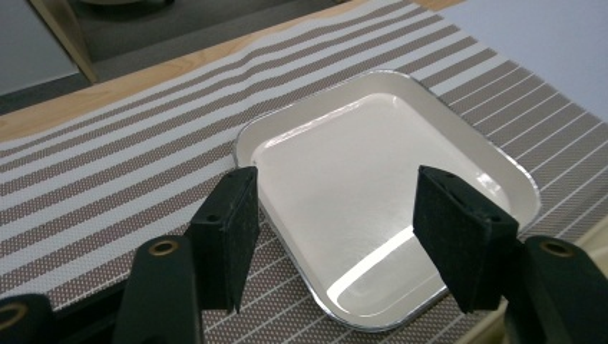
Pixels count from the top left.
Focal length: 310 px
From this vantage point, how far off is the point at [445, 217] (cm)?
The camera is 8.1 centimeters from the point at [445, 217].
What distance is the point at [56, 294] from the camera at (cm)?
16.6 centimeters.
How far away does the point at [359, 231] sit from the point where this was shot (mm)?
It's 184 millimeters away.
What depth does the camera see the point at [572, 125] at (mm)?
The point at [572, 125] sits about 237 millimeters away.
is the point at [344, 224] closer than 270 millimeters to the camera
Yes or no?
yes
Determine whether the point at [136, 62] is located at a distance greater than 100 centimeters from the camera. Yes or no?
yes
